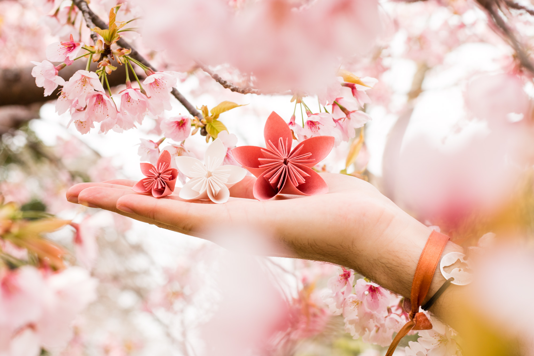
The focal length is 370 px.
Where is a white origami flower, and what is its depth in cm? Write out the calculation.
Location: (209, 175)
Edge pixels: (180, 190), (244, 168)
Size in the image = sqrt((244 - 180)^2 + (190 - 168)^2) = 68 px
Actual size: about 4.0 cm
Depth = focal length * actual size / size in the image = 370 * 4.0 / 68 = 21.8 cm
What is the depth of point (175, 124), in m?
0.221
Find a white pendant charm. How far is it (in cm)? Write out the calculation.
Location: (456, 268)
Edge pixels: (444, 255), (468, 283)
Size in the image = sqrt((468 - 444)^2 + (283 - 255)^2) = 37 px
Actual size: about 1.9 cm
Depth = focal length * actual size / size in the image = 370 * 1.9 / 37 = 19.0 cm
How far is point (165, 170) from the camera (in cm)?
22.3
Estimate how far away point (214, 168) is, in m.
0.216
